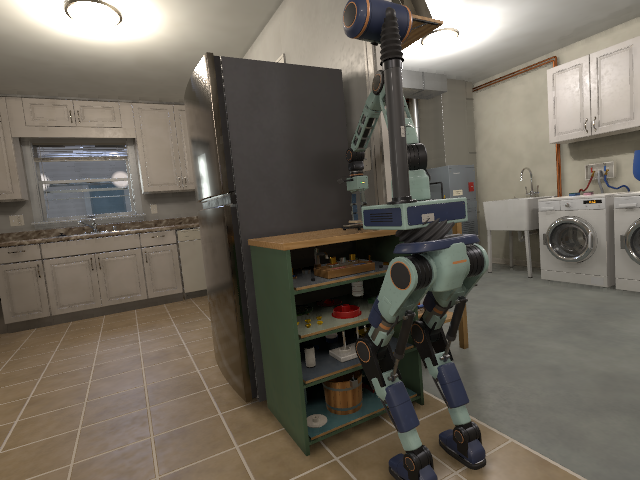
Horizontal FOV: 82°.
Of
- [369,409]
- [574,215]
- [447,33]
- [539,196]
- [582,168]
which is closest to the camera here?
[369,409]

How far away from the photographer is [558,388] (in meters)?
1.764

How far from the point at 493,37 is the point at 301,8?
7.128ft

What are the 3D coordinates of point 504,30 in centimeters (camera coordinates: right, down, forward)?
(170.7, -193.8, 339.0)

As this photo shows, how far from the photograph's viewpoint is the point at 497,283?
388.6cm

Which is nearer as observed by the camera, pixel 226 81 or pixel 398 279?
pixel 398 279

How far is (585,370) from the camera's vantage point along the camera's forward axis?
1910 millimetres

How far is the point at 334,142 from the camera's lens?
1987mm

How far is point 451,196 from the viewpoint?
4638mm

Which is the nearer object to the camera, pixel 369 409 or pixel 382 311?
pixel 382 311

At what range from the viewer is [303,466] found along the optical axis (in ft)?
4.560

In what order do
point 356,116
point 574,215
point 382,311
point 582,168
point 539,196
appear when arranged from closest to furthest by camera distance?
point 382,311 < point 356,116 < point 574,215 < point 582,168 < point 539,196

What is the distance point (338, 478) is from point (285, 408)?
37.6 cm

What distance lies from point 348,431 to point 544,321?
187.0 centimetres

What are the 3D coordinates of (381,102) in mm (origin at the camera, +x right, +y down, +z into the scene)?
(232, -520, 1385)

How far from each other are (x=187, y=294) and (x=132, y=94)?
239.1cm

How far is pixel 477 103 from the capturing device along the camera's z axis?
16.199 feet

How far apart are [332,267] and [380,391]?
0.526 m

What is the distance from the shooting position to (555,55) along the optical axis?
13.184 ft

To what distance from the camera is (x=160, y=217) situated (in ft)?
15.775

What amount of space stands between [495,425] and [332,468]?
70.9 cm

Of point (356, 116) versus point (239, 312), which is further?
point (356, 116)

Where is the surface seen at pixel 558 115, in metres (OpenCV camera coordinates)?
(2.450, -1.279, 3.764)
